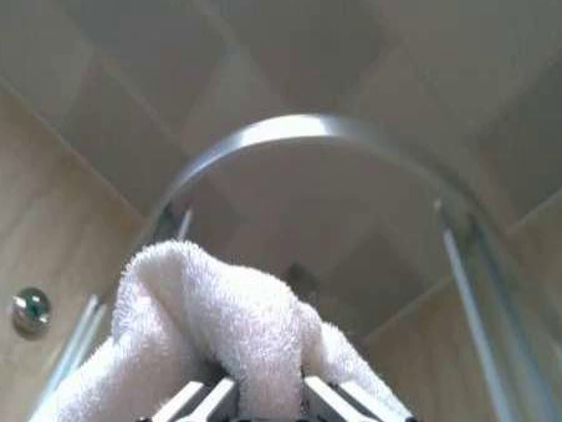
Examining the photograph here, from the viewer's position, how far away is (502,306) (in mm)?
743

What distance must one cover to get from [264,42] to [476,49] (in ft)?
1.88

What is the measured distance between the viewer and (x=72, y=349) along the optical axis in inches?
40.30

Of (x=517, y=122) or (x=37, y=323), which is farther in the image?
(x=517, y=122)

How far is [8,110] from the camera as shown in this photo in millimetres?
1273

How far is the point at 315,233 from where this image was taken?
4.639 ft

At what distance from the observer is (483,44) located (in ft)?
3.76

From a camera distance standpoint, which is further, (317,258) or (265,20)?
(317,258)

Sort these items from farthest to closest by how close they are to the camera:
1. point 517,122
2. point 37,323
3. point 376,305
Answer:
point 376,305 > point 517,122 > point 37,323

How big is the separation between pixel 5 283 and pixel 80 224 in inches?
11.61

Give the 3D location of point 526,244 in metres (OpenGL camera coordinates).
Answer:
(0.747, -0.079, -1.314)

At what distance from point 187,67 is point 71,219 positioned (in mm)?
526

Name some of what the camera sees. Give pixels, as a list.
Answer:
- white towel (214, 308)

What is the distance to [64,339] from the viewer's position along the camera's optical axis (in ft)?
3.44

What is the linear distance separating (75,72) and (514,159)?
137.2 cm

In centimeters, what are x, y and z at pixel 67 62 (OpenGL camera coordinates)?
(-68.7, 35.7, -124.8)

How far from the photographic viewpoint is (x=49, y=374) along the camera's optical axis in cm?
97.3

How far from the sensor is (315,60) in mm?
1189
